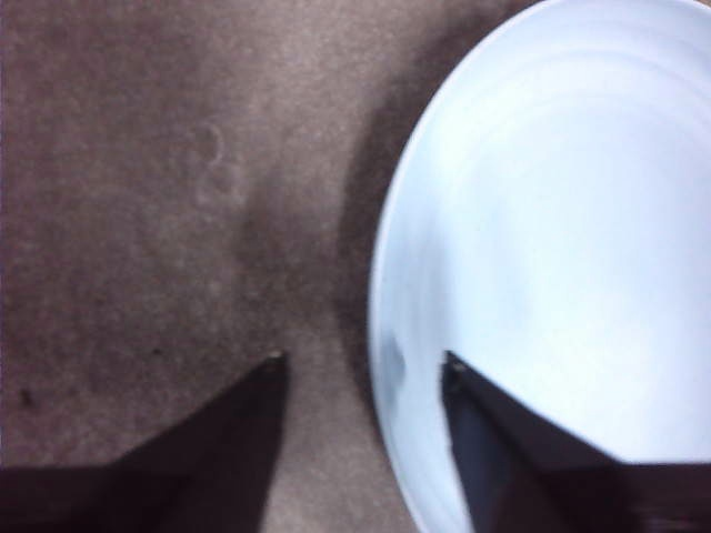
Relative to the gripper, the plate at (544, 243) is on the right.
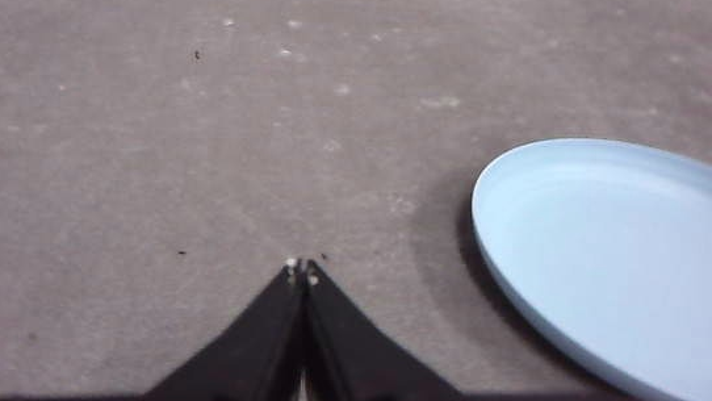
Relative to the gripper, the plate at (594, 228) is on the right.
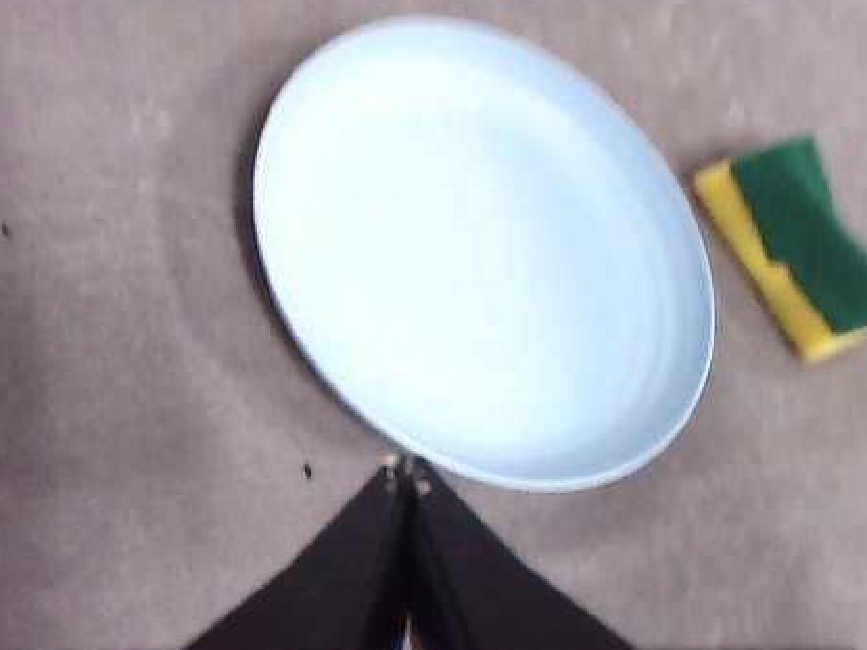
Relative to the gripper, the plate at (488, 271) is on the right.
